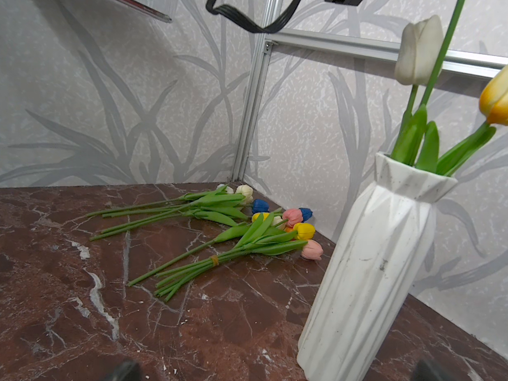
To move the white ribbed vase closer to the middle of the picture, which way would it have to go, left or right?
left
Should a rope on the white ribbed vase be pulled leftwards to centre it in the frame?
yes
